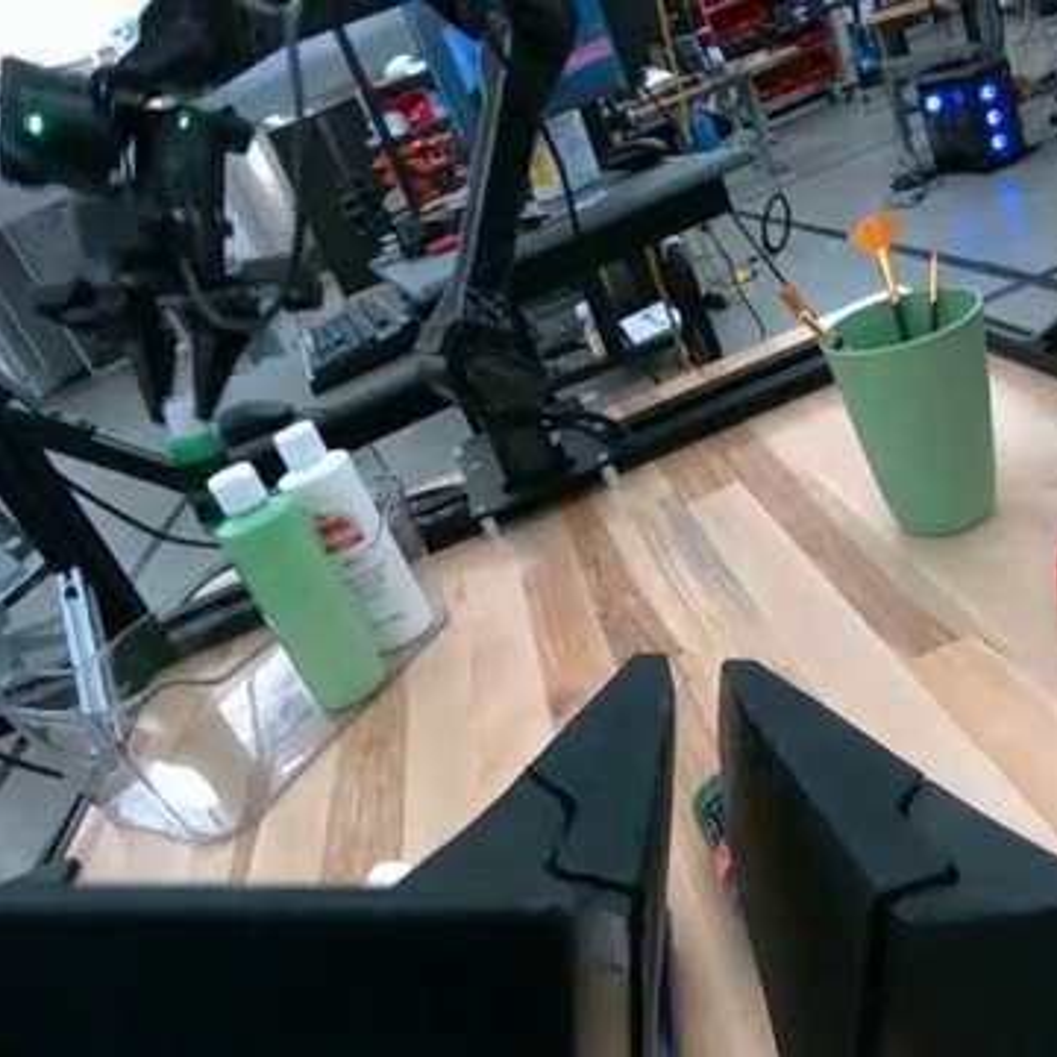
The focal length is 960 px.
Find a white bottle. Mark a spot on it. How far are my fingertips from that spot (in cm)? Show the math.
Where the fingertips would meet: at (705, 698), depth ≈ 10.9 cm
White bottle: at (324, 485), depth ≈ 59.9 cm
Ahead = object depth - fingertip depth = 59.9 - 10.9 = 49.0 cm
Right of the fingertips ≈ -19.2 cm
Down from the fingertips ≈ -5.0 cm
Straight-line distance = √(ahead² + right² + down²) = √(49.0² + (-19.2)² + (-5.0)²) = 52.9 cm
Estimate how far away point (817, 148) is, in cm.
533.9
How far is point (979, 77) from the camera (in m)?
4.347
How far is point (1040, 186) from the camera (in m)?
4.044
